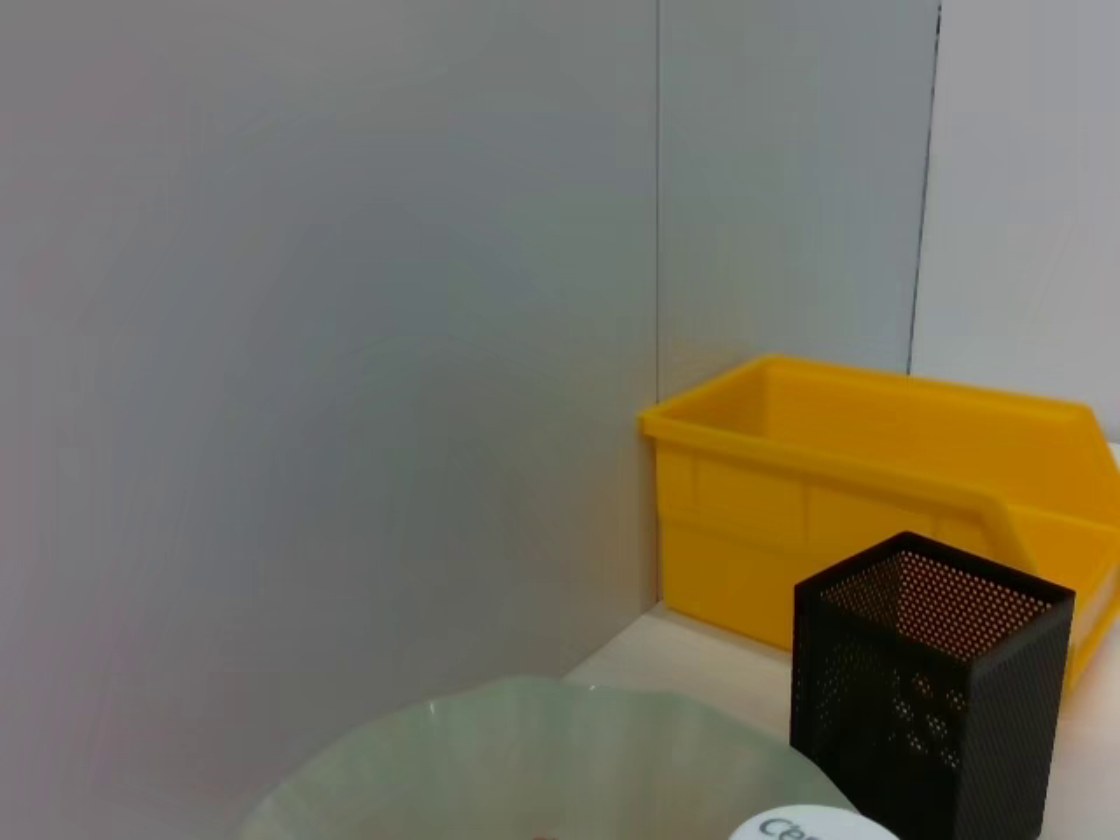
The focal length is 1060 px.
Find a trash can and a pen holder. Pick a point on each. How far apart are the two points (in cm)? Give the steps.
Trash can: pixel (874, 471), depth ≈ 48.0 cm
Pen holder: pixel (930, 700), depth ≈ 36.1 cm
Difference across the image ≈ 7.4 cm
Depth difference = 48.0 − 36.1 = 11.9 cm
Total distance = √(difference across the image² + depth difference²) = √(7.4² + 11.9²) = 14.0 cm
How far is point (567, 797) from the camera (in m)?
0.420
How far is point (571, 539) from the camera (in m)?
0.526
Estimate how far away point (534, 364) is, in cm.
47.8
